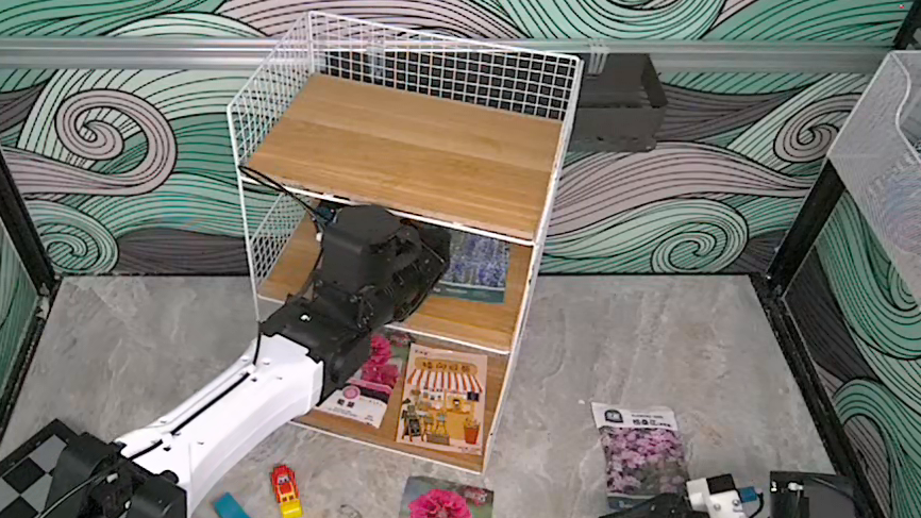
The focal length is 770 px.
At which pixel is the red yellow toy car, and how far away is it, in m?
(284, 480), 0.976 m
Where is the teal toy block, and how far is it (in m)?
(224, 504), 0.968 m
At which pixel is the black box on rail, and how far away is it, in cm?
(624, 103), 97.3 cm
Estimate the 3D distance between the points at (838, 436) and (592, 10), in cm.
69.0
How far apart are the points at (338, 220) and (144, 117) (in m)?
0.533
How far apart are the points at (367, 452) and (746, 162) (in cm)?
69.0
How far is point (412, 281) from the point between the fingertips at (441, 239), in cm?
12.1
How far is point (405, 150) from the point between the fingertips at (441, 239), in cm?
12.2
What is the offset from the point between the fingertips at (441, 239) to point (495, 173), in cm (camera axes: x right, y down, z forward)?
4.3, -5.0, -11.0
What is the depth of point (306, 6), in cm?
96.7
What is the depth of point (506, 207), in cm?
72.5
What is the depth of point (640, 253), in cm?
125.3
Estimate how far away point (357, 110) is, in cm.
83.2
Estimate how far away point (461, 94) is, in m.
0.836
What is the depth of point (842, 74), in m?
1.014
